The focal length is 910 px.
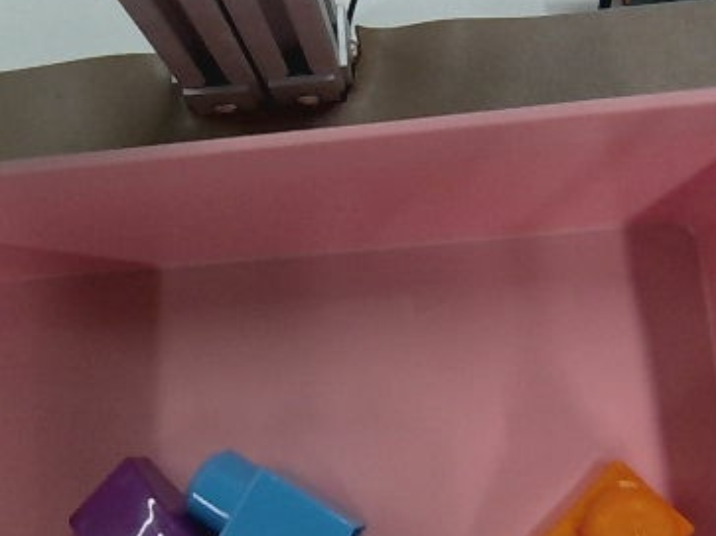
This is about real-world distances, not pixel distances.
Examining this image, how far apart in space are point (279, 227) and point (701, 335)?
156mm

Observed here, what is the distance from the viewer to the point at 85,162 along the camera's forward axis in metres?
0.264

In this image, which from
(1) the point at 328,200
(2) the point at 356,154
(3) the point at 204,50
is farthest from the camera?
(3) the point at 204,50

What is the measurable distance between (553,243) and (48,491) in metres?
0.213

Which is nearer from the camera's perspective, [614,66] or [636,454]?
[636,454]

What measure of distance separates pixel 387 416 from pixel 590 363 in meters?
0.076

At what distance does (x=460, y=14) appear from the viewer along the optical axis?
0.485 metres

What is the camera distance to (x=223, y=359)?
349 mm

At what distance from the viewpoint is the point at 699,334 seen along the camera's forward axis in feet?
1.081

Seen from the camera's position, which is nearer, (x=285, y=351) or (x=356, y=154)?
(x=356, y=154)

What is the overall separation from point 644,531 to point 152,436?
7.09 inches

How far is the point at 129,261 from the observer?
13.87 inches

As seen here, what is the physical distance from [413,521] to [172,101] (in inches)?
7.52

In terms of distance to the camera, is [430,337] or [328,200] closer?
[328,200]

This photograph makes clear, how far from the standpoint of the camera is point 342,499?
13.10 inches

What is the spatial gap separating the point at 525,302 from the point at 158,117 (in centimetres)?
16.6

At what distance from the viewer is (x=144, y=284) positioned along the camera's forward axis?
35.9 cm

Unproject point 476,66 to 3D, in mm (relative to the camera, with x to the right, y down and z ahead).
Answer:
(47, -80, 362)

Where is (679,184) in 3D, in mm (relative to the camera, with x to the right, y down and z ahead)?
(106, -28, 302)

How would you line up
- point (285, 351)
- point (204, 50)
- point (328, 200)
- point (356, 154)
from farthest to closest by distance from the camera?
point (285, 351) → point (204, 50) → point (328, 200) → point (356, 154)

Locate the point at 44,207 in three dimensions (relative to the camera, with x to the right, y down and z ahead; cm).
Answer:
(-10.1, -1.9, 29.2)

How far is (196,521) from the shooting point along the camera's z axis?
319 mm

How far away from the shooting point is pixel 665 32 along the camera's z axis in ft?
1.170
